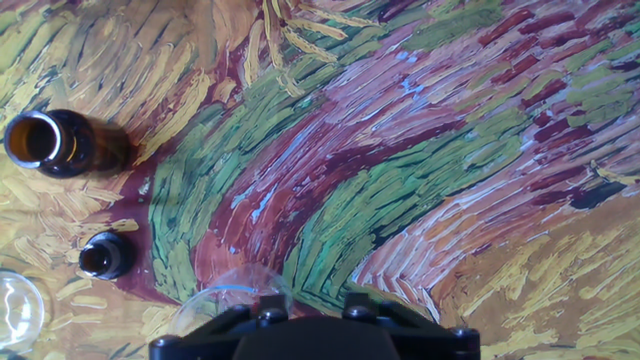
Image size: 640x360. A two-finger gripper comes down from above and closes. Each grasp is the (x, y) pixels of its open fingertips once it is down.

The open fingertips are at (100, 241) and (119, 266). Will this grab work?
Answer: No

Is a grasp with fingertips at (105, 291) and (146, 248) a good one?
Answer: No

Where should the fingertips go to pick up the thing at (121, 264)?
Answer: [[81, 220], [138, 287]]

